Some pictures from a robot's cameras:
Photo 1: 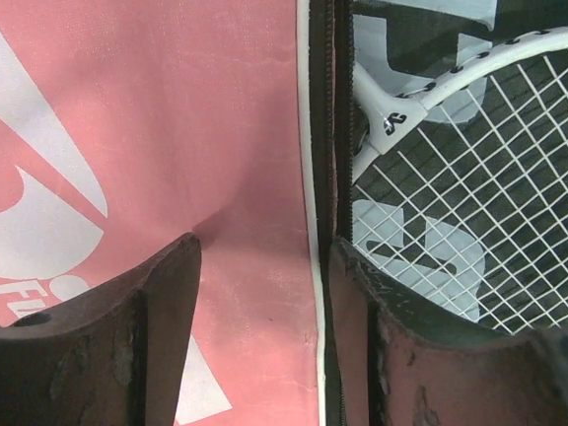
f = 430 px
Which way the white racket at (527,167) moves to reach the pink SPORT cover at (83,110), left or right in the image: left.
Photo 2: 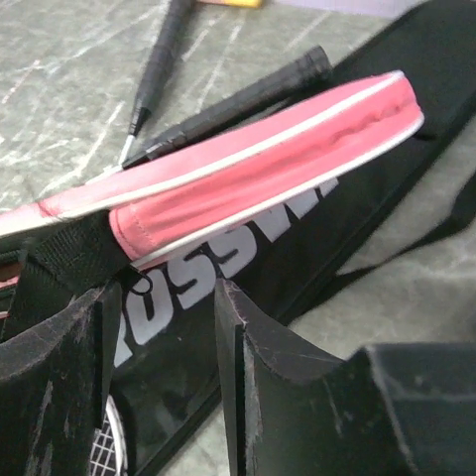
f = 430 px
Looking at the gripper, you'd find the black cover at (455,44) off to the right in this shot.
